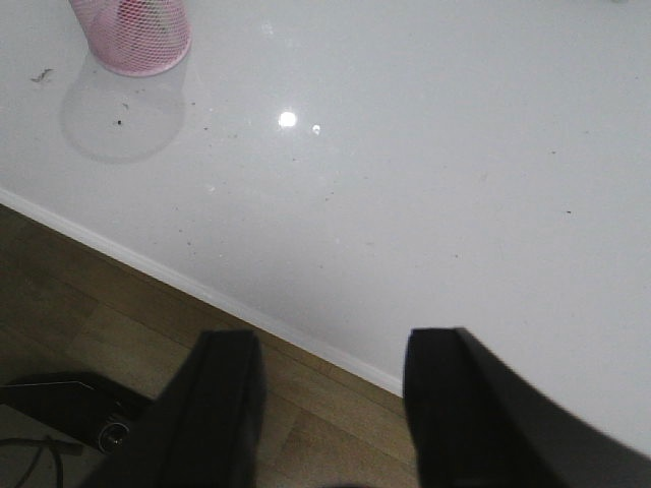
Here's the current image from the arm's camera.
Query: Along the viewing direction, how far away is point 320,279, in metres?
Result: 0.356 metres
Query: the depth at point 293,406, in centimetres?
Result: 93.2 centimetres
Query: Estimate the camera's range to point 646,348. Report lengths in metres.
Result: 0.357 metres
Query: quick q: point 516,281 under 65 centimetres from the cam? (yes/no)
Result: yes
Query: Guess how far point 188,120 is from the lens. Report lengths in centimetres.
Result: 39.3 centimetres
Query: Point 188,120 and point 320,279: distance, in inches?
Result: 6.4 inches
